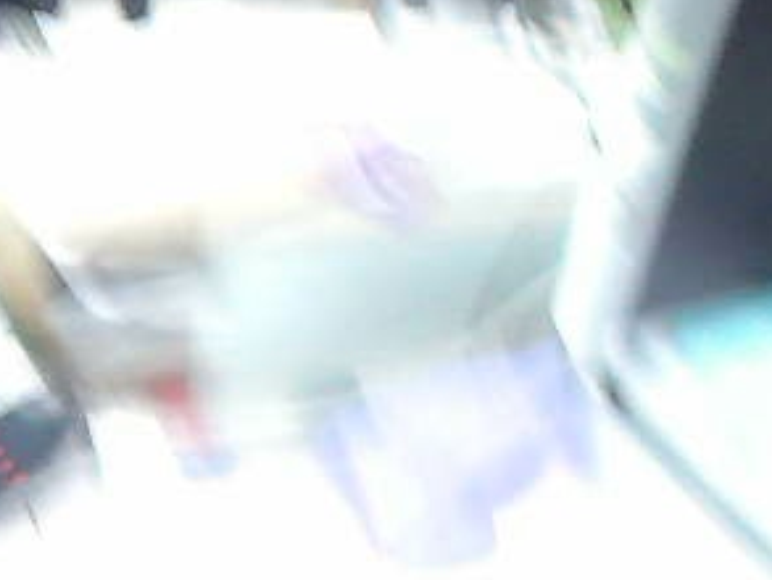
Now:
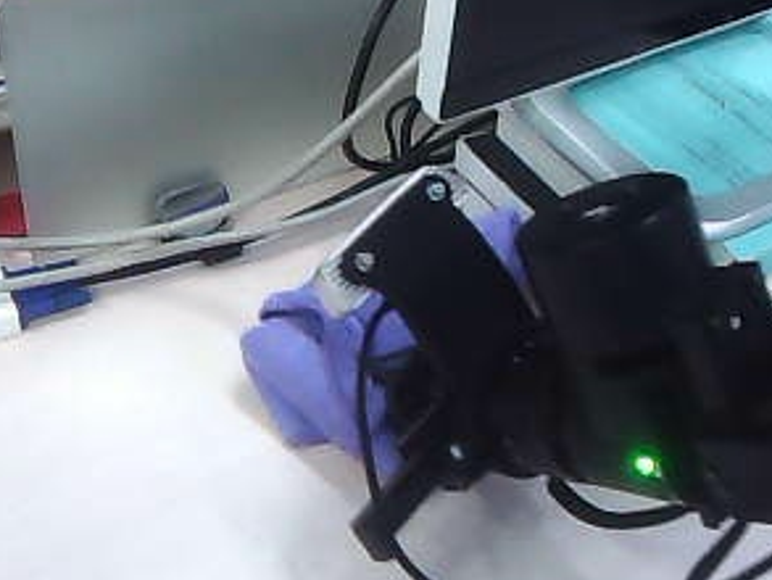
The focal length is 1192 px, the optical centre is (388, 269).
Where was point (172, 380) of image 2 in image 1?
[303, 544]
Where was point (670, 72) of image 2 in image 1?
[761, 312]
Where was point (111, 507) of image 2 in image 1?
out of view
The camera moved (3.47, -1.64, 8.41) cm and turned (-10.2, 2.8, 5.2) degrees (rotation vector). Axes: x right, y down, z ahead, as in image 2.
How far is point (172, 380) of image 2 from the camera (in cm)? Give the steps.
Same point in image 1: (303, 544)
Lens distortion: small
Without the rotation = (303, 544) rotated by (10.2, -2.8, -5.2) degrees = (262, 337)
Disparity in x = 262 − 172 = 90 px
Pixels from centre = 262 − 388 = -126 px
Depth = (focal length × move right − pixels from centre × move ahead) / disparity = (1192 × 3.47 − (-126) × 8.41) / 90 = (4136.24 − (-1059.66)) / 90 = 5195.9 / 90 = 57.7 cm
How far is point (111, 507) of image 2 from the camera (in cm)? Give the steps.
Same point in image 1: out of view, so can't triangulate
Depth ≈ 52.3 cm
